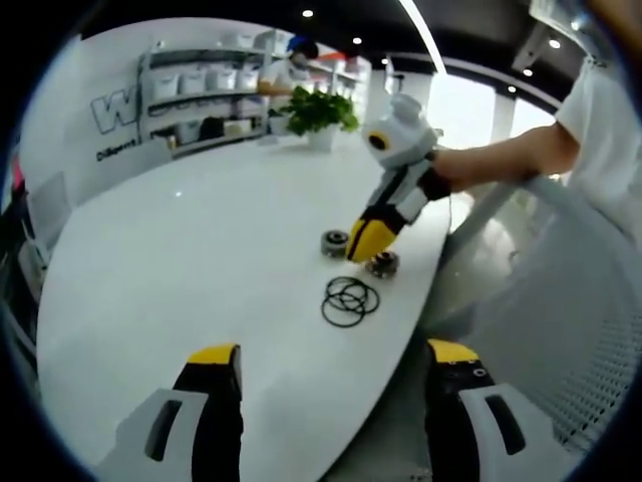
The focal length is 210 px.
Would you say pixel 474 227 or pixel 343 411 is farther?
pixel 474 227

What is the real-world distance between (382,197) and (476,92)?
528.9 centimetres

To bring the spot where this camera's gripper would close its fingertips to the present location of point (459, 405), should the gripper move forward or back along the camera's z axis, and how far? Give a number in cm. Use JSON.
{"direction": "back", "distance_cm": 6.8}

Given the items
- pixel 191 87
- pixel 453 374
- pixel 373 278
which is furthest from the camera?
pixel 191 87

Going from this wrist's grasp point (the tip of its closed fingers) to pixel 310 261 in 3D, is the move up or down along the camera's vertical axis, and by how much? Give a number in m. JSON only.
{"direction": "up", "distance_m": 0.041}

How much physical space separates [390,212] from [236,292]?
0.603ft

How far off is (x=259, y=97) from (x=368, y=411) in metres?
3.218

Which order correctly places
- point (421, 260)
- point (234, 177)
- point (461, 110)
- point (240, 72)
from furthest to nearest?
point (461, 110) → point (240, 72) → point (234, 177) → point (421, 260)

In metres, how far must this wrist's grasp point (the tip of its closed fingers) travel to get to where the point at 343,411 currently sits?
0.067

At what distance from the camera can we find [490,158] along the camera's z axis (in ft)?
0.656

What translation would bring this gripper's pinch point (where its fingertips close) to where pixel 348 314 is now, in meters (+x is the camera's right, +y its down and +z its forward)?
(0.017, 0.009, 0.090)

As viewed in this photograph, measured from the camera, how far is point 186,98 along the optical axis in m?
1.361

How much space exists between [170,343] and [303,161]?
68.1 cm

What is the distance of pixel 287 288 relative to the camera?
228mm

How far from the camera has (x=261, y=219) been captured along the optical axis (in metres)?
0.351

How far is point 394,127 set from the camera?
19.1 centimetres

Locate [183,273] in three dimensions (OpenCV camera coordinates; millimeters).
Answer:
(-188, 34, 230)

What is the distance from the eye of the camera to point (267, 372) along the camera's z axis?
0.149 m

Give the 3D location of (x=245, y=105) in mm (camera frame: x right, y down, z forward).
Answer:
(-1094, -1878, 2230)

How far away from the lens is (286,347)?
0.170 meters

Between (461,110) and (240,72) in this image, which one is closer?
(240,72)

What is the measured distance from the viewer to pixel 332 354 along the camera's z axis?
0.168 meters

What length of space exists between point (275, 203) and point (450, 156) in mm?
319

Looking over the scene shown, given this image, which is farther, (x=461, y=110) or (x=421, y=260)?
(x=461, y=110)

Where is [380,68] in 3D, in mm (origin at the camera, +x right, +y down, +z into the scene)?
(1269, -4269, 3662)

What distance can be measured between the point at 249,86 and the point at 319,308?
258.7 centimetres

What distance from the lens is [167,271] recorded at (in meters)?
0.229
